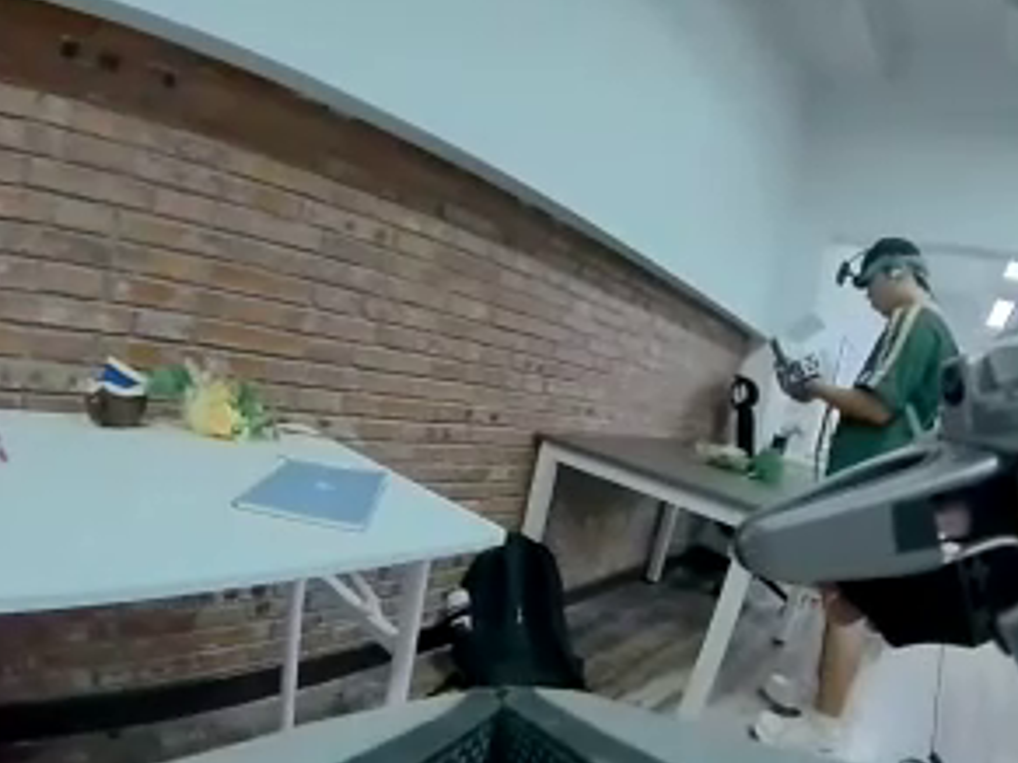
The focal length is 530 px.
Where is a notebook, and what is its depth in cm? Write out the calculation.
Position in the image: (302, 495)
Opposite edges: (255, 487), (376, 501)
Span in the image = √((376 − 255)² + (501 − 487)²) = 122 px
Actual span ≈ 15.3 cm
Depth = focal length × actual span / span in the image = 530 × 15.3 / 122 = 66.5 cm
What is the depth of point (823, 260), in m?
2.845
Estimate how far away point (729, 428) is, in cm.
308.9
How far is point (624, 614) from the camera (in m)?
2.237
